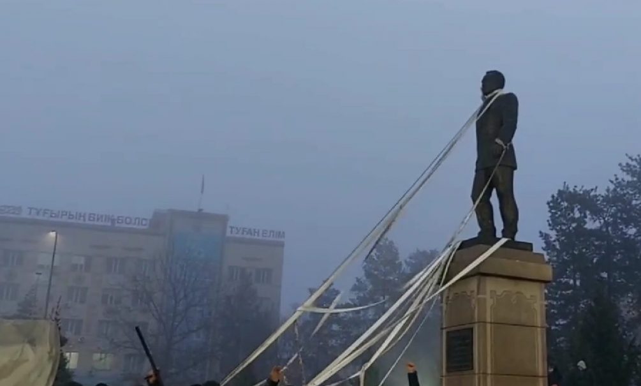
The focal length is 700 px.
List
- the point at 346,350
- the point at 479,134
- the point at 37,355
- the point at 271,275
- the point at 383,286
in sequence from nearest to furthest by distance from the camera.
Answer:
the point at 37,355, the point at 346,350, the point at 479,134, the point at 383,286, the point at 271,275

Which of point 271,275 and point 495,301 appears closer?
point 495,301

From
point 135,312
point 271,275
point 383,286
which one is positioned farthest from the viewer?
point 271,275

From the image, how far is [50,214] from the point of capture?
251 feet

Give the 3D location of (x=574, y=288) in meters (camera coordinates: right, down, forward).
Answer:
(12.80, 4.82, 35.38)

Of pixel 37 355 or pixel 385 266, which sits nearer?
pixel 37 355

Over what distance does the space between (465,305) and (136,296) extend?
49.8m

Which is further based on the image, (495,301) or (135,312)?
(135,312)

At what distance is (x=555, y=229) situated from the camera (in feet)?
125

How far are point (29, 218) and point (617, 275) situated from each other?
181 ft

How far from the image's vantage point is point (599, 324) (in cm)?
2442

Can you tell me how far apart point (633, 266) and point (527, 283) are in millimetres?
30948

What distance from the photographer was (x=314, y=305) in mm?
8586

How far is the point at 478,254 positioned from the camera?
27.1 feet

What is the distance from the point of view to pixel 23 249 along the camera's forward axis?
64.6 meters

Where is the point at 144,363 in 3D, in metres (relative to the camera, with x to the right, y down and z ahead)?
(-13.76, 13.31, 54.84)

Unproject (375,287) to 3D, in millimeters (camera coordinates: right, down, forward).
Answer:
(3506, 5964, 44344)

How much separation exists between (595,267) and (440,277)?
99.0 ft

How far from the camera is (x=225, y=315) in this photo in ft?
174

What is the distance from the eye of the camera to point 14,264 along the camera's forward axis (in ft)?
208

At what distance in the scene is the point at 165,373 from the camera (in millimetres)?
44781

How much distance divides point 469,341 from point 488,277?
2.52 ft

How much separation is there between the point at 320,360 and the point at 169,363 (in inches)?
400
